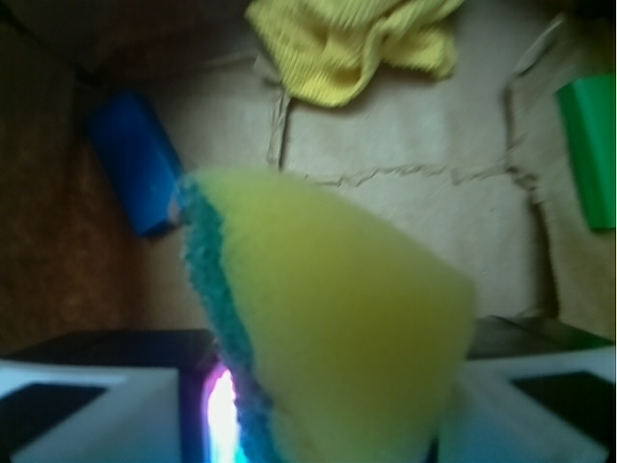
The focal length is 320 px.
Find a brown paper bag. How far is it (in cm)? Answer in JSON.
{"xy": [405, 146], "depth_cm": 14.2}
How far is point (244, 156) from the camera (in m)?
0.149
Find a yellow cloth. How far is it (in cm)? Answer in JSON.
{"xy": [357, 42], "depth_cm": 11.7}
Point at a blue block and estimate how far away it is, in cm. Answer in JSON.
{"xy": [135, 174], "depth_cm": 14.3}
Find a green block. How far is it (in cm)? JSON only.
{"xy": [587, 149], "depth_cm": 12.0}
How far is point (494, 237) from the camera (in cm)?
13.7
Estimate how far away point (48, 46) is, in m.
0.112
